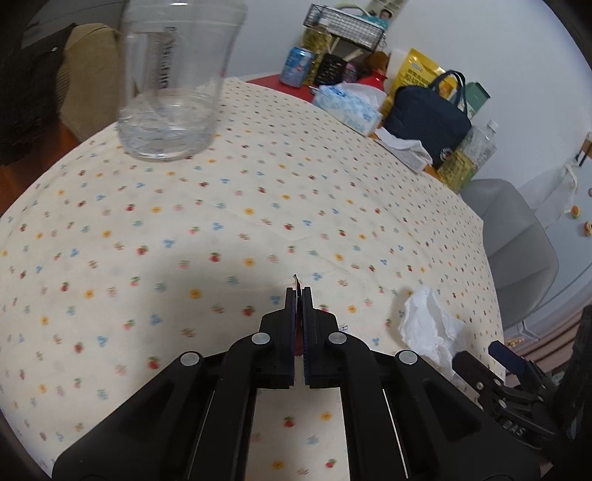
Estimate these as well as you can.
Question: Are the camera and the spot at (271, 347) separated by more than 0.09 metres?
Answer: No.

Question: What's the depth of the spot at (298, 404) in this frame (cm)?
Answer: 11.6 centimetres.

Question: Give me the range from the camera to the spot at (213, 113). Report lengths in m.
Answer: 0.210 metres.

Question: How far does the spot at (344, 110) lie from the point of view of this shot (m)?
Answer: 0.401 metres.

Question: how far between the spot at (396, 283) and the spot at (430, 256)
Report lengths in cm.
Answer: 9.5 centimetres.

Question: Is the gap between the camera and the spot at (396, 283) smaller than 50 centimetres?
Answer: Yes.

